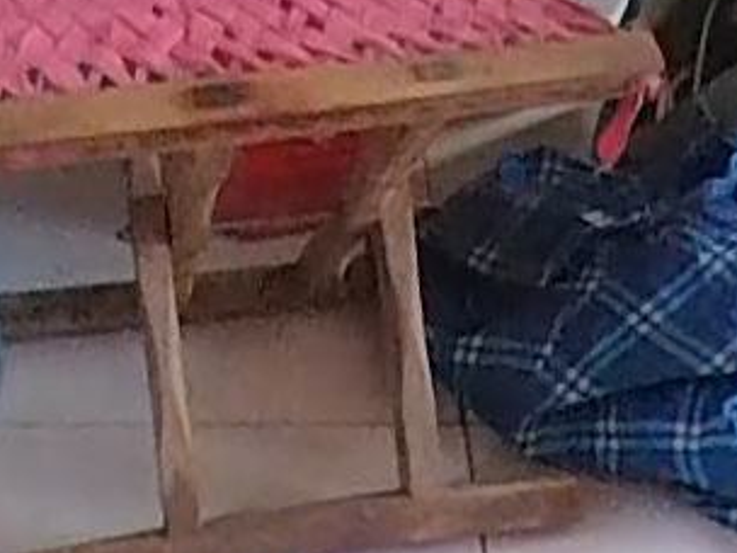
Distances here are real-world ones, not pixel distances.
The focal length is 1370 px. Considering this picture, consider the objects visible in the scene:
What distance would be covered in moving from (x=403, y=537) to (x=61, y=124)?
13.00 inches

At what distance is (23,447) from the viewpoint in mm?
848

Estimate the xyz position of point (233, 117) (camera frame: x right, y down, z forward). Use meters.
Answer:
(-0.057, -0.067, 0.582)

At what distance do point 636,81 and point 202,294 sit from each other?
1.166ft

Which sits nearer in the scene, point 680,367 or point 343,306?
point 680,367

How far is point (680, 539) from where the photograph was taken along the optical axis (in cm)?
81.0

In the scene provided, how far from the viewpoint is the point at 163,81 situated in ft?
1.97

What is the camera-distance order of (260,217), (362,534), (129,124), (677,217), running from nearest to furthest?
(129,124) < (362,534) < (677,217) < (260,217)

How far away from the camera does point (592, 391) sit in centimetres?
78.9

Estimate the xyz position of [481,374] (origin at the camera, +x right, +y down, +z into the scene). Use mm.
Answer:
(67, 58, 813)

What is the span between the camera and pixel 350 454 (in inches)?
34.42

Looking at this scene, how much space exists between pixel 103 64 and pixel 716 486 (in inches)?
16.72

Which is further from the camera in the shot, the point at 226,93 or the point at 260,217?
the point at 260,217

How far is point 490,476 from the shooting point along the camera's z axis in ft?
2.80

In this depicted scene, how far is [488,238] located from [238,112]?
351mm

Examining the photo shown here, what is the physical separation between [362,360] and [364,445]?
0.05 metres

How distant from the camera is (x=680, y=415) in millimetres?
776

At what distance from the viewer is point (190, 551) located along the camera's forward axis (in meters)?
0.76

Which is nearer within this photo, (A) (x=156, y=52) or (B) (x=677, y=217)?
(A) (x=156, y=52)

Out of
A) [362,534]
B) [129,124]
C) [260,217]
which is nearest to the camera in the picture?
[129,124]

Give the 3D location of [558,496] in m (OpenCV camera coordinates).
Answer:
(0.111, 0.128, 0.800)

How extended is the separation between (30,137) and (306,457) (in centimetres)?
36.3

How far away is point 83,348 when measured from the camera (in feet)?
2.92
